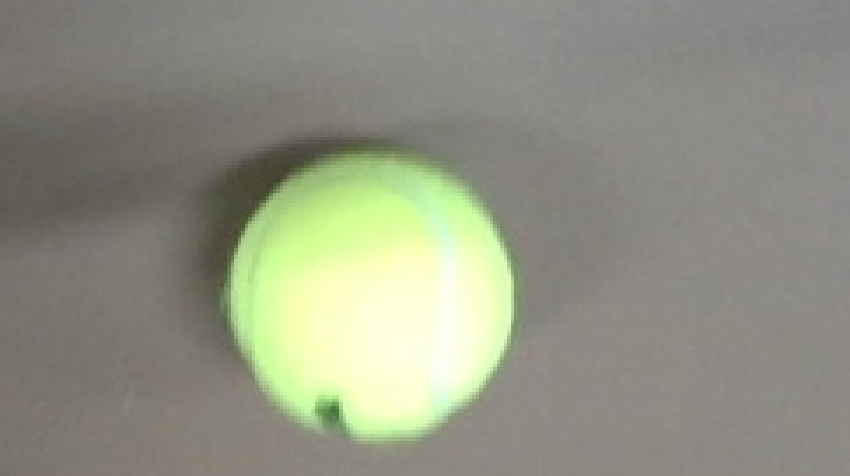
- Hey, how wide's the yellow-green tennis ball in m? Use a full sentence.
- The yellow-green tennis ball is roughly 0.065 meters across.
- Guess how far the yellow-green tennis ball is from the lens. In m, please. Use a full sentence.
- From where the picture was taken, the yellow-green tennis ball is about 0.303 meters away.
